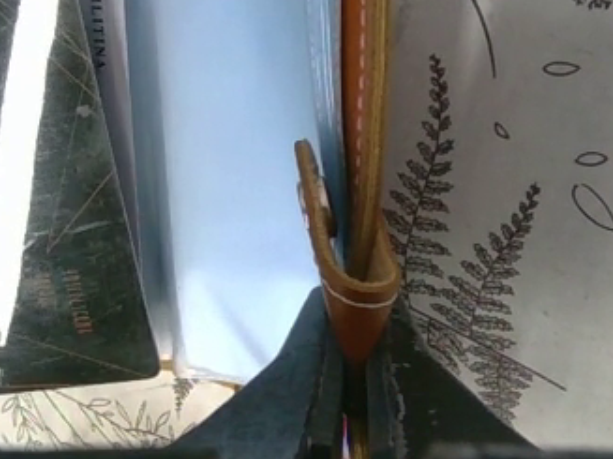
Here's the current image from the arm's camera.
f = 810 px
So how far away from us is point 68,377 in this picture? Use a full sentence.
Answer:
Point 68,377 appears at a camera distance of 18 centimetres.
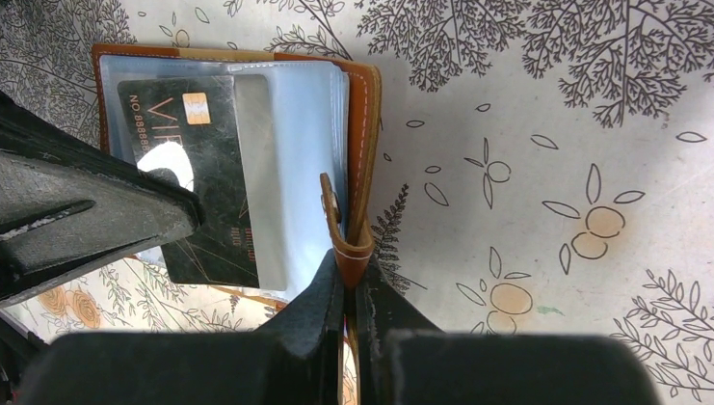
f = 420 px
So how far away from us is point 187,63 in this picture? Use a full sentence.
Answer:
Point 187,63 appears at a camera distance of 15 centimetres.
